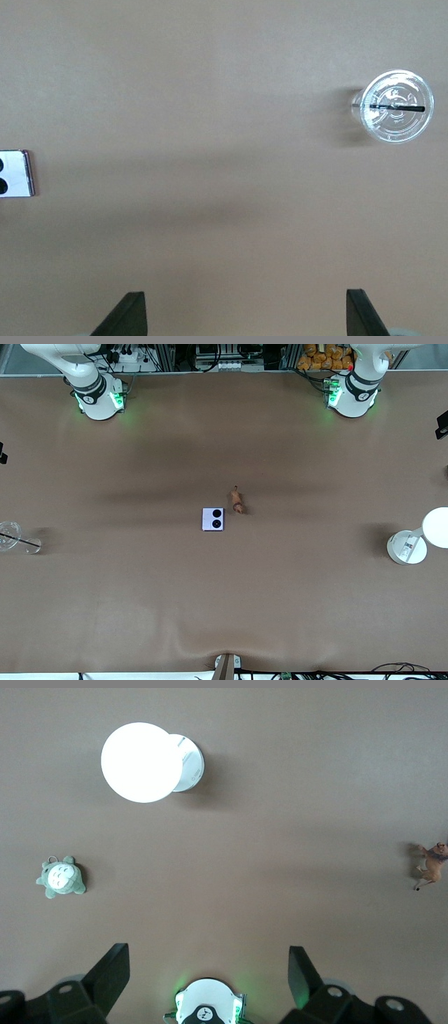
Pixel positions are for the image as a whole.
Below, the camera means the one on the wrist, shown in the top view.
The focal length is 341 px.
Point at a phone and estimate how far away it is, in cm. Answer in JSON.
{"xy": [8, 175], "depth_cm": 60.4}
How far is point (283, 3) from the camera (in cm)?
55.6
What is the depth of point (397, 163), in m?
0.605
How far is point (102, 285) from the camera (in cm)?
66.4
